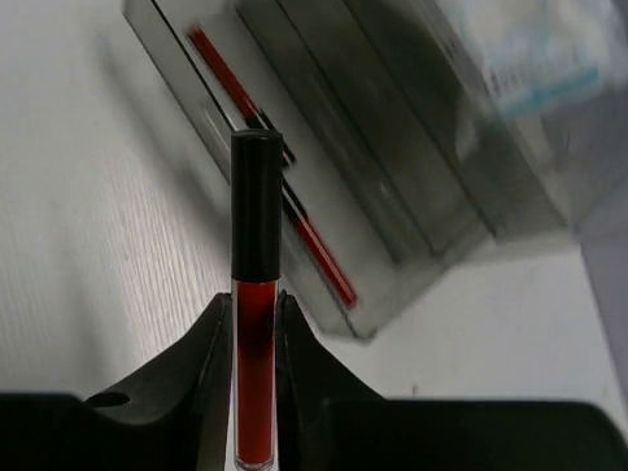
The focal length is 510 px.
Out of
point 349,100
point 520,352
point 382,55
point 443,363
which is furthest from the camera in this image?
point 520,352

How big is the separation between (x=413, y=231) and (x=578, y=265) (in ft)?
0.726

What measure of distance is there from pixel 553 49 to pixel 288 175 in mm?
191

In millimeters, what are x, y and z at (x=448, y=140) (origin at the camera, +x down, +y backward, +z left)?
(-55, -301, -77)

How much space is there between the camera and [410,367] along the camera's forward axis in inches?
15.83

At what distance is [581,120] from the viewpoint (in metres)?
0.303

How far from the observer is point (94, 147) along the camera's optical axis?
331 mm

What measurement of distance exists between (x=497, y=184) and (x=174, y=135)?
215 millimetres

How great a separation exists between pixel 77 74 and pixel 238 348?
0.274 meters

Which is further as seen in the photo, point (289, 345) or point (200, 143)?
point (200, 143)

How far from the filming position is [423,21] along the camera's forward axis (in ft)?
0.874

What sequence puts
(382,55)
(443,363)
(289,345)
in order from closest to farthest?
(289,345) < (382,55) < (443,363)

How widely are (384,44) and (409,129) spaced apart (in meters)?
0.053

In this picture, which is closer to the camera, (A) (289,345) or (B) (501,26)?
(A) (289,345)

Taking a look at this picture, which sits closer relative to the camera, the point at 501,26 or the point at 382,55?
the point at 501,26

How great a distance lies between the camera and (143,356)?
321 mm

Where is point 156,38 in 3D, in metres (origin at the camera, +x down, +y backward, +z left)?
(-0.110, -0.279, 0.088)

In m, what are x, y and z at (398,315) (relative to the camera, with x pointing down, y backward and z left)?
(0.064, -0.406, -0.067)

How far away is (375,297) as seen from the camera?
1.310ft

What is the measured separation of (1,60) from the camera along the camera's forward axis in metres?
0.316

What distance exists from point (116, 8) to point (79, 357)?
9.57 inches

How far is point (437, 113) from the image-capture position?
296mm

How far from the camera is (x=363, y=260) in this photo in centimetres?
40.1
